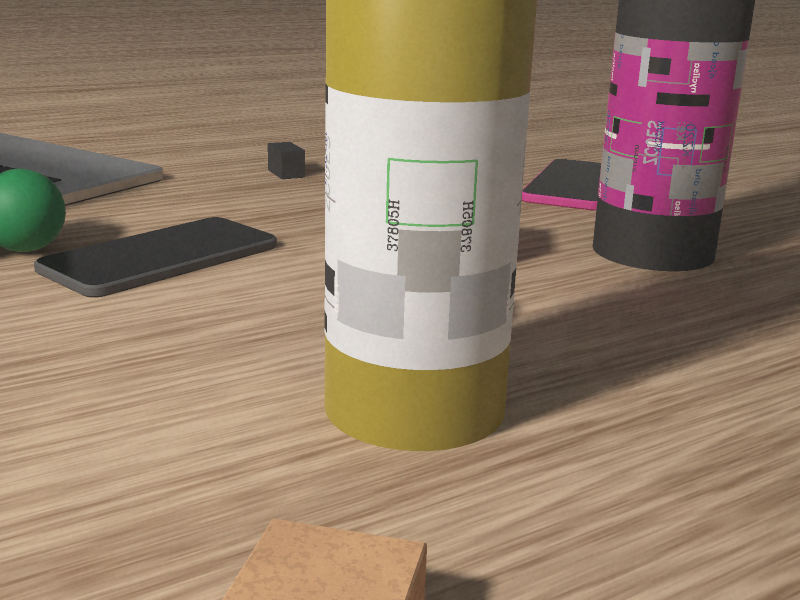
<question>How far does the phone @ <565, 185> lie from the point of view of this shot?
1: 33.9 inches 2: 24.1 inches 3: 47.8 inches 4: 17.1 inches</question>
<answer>1</answer>
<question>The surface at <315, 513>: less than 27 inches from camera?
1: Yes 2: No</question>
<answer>1</answer>
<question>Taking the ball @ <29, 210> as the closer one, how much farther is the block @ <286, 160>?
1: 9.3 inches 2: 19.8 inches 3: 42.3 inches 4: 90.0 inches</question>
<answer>1</answer>
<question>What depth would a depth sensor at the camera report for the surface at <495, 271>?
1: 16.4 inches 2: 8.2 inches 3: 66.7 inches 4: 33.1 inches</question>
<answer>1</answer>
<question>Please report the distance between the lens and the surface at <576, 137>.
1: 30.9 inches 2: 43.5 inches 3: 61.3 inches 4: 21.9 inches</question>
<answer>2</answer>
